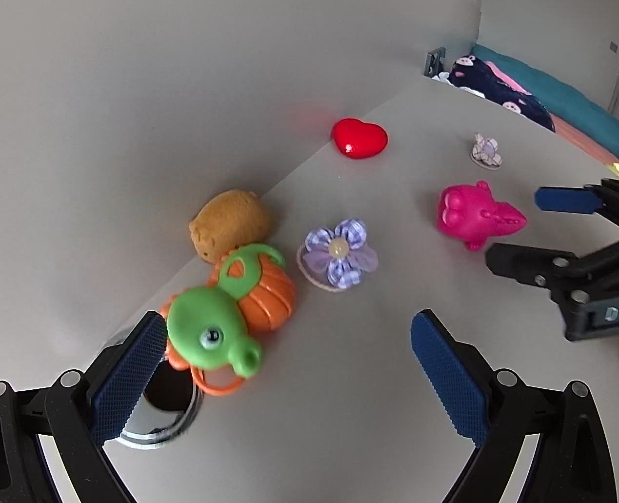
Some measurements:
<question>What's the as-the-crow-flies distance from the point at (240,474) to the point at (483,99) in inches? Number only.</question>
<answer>23</answer>
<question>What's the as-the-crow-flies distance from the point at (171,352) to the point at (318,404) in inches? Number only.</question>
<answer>3</answer>
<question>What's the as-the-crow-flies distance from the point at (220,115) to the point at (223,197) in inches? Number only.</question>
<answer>2</answer>
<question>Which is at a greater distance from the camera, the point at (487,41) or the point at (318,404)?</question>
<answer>point at (487,41)</answer>
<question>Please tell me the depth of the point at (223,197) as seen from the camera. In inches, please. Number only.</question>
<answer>6</answer>
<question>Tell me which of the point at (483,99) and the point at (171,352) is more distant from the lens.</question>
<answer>point at (483,99)</answer>
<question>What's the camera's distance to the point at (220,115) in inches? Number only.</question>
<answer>6</answer>
